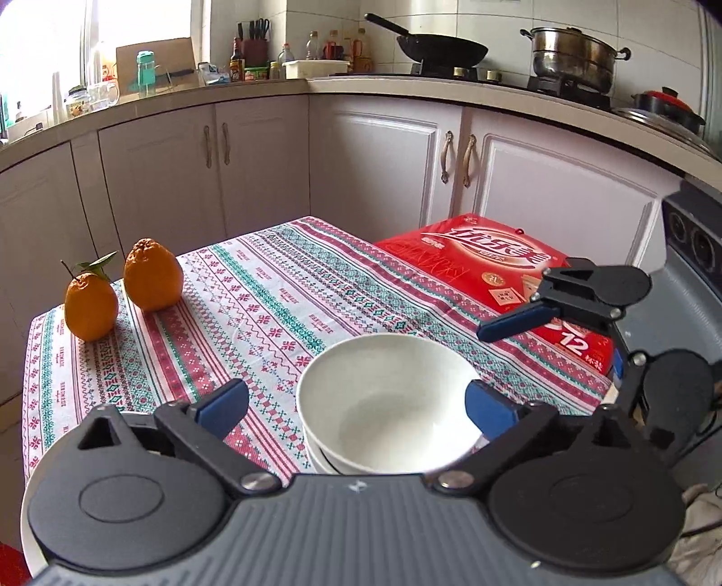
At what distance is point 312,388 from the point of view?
203 millimetres

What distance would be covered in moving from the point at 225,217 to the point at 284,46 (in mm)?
777

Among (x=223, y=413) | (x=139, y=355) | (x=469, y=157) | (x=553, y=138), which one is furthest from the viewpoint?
(x=469, y=157)

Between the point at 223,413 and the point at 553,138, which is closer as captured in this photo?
the point at 223,413

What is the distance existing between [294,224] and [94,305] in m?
0.395

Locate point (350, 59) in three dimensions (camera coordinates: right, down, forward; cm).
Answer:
(-3.2, -113.4, 126.4)

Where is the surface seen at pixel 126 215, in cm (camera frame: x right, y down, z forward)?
(-69.9, -26.5, 82.0)

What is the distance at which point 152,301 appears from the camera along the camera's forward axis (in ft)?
1.183

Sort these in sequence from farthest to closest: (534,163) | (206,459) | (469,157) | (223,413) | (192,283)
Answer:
(469,157) > (534,163) > (192,283) > (223,413) > (206,459)

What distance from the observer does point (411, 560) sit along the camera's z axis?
0.119 feet

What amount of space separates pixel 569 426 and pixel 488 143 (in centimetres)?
82.3

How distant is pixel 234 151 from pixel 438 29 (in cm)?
99.3

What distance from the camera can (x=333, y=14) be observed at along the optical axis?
112.5 cm

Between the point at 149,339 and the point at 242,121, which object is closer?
the point at 149,339

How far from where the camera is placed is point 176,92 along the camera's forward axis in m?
0.721

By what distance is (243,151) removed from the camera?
1.013m

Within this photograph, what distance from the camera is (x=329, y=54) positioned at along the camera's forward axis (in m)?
1.181

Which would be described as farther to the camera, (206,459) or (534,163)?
(534,163)

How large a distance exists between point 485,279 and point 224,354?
391 millimetres

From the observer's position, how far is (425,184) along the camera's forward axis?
2.956 feet

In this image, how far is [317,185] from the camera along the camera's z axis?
49.58 inches

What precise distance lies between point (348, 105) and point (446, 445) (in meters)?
1.074

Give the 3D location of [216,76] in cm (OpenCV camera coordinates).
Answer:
(-60.5, -97.5, 111.4)
